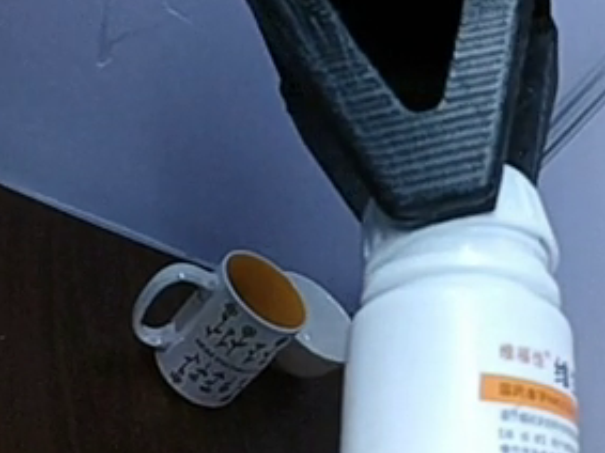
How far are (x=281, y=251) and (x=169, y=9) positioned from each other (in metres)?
0.345

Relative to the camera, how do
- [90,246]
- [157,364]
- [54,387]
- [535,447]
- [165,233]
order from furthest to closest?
1. [165,233]
2. [90,246]
3. [157,364]
4. [54,387]
5. [535,447]

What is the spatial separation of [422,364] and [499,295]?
1.4 cm

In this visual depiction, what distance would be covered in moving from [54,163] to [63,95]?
3.23 inches

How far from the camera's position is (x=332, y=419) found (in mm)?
738

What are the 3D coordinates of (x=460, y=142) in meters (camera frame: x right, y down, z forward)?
(0.022, -0.012, 0.097)

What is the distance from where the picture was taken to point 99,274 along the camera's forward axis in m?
0.668

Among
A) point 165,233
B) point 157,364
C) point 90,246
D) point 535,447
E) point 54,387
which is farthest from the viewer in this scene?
point 165,233

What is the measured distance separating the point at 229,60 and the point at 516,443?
665 mm

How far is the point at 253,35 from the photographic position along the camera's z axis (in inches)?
27.48

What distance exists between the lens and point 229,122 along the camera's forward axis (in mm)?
757

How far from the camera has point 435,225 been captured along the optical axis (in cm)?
9.8

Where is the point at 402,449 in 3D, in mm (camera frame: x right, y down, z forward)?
(11, 27, 83)

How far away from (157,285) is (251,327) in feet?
0.269

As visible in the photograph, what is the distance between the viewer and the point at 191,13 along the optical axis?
66.3 centimetres

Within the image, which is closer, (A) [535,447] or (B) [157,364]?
(A) [535,447]

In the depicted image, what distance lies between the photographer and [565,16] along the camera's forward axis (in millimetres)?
777

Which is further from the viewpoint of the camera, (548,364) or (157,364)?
(157,364)

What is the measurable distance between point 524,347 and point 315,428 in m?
0.652

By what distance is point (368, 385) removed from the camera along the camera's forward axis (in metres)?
0.092

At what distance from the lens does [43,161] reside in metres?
0.728

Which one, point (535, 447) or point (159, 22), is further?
point (159, 22)

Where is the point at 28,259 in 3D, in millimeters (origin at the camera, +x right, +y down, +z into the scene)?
(-241, 33, 612)
